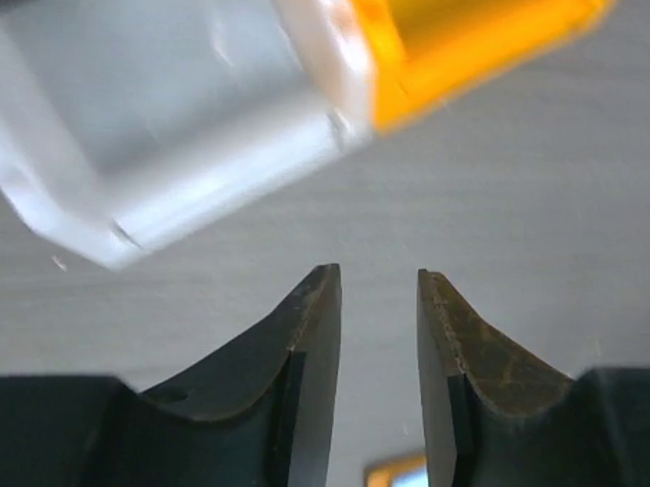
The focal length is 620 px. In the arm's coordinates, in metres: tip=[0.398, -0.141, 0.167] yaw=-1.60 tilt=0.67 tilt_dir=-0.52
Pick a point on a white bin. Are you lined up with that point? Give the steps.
White bin: at (152, 86)
Going straight down, the gripper lands at: (280, 169)
Gap right in the image ≈ -0.045 m
Gap up in the image ≈ 0.031 m
Image right, in the arm's axes = (cos(yaw), sin(yaw)) = (cos(-1.60), sin(-1.60)) = (-0.029, -1.000)
Image up, in the arm's axes = (-sin(yaw), cos(yaw)) = (1.000, -0.029)
Move = gap right × image right + gap up × image up = -0.045 × (-0.029, -1.000) + 0.031 × (1.000, -0.029) = (0.032, 0.044) m
Target = tip + move = (0.398, -0.141) + (0.032, 0.044) = (0.430, -0.097) m
Distance to move = √(0.032² + 0.044²) = 0.054 m
Lined up (within 0.02 m)? 0.054 ≥ 0.02, so no
